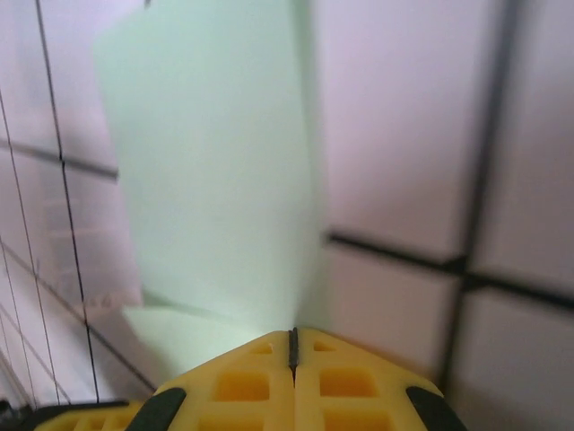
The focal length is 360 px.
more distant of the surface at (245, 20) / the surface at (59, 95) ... surface at (59, 95)
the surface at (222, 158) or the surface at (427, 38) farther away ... surface at (222, 158)
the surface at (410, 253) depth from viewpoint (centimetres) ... 7.0
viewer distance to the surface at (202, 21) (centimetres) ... 9.6
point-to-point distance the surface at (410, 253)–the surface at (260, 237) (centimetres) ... 4.2
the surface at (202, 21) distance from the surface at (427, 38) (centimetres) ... 6.3
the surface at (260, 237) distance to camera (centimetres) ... 9.8
